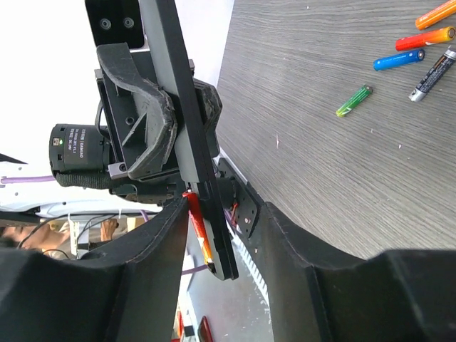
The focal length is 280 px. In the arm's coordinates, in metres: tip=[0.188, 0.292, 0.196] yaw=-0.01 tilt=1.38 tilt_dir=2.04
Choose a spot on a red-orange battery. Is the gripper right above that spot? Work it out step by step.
Red-orange battery: pixel (444, 35)
Going straight down, the gripper lands at: (223, 204)
Error right in the image ≈ 0.031 m
Error up in the image ≈ 0.130 m
Image right, in the arm's axes = (cos(yaw), sin(yaw)) = (cos(-0.01), sin(-0.01)) = (1.000, -0.010)
Image up, in the arm's axes = (-sin(yaw), cos(yaw)) = (0.010, 1.000)
Move = error right · image right + error up · image up = 0.031 · (1.000, -0.010) + 0.130 · (0.010, 1.000) = (0.032, 0.130) m
Target = tip + move = (0.188, 0.292) + (0.032, 0.130) = (0.220, 0.422) m
Length of the move = √(0.032² + 0.130²) = 0.134 m
Lined up (within 0.02 m)? 0.134 ≥ 0.02, so no
